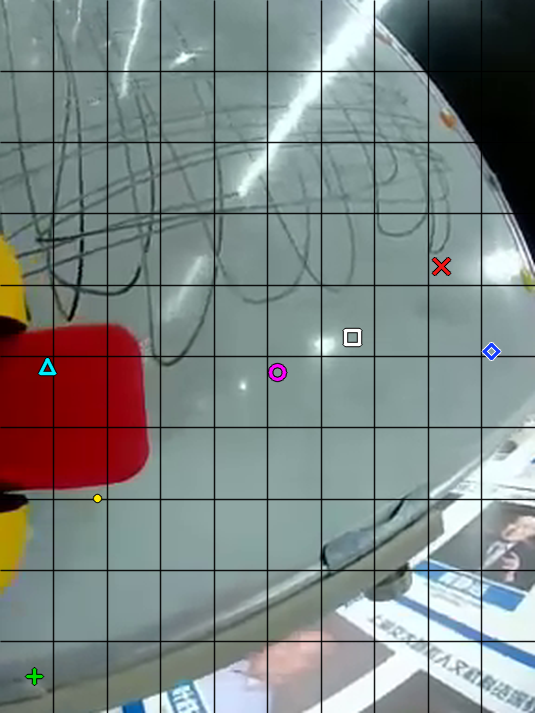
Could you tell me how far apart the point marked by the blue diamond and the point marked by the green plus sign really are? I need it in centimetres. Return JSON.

{"answer_cm": 39.2}

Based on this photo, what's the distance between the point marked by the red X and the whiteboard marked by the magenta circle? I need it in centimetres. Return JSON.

{"answer_cm": 18.0}

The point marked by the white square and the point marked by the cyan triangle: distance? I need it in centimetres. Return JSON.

{"answer_cm": 17.4}

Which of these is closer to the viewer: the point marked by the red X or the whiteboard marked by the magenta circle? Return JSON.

{"answer": "whiteboard marked by the magenta circle"}

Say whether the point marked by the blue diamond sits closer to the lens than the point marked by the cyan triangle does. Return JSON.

{"answer": false}

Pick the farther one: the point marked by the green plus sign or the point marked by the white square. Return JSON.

{"answer": "point marked by the white square"}

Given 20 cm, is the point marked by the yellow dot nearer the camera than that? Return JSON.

{"answer": true}

